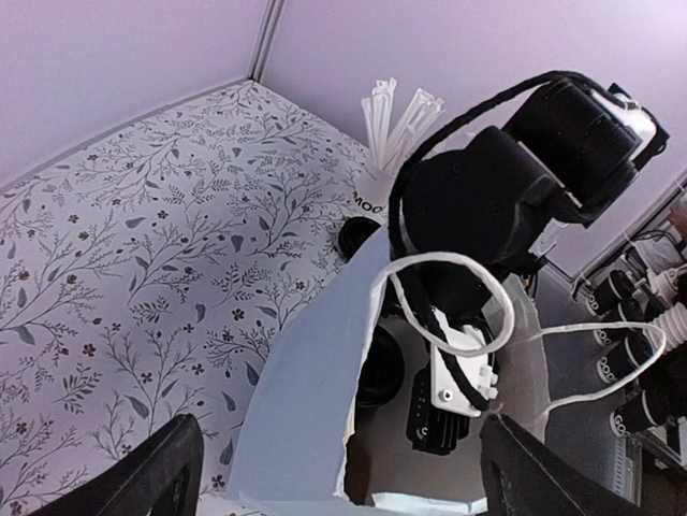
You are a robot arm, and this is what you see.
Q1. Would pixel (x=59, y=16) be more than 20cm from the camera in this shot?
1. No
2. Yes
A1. 2

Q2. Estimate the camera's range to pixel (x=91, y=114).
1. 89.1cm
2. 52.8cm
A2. 2

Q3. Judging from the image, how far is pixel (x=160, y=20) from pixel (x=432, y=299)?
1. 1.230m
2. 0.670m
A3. 2

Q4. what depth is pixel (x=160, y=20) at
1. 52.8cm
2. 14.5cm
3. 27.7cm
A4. 1

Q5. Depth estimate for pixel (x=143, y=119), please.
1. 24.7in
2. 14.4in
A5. 1

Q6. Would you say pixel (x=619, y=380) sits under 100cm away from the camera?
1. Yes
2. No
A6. 1

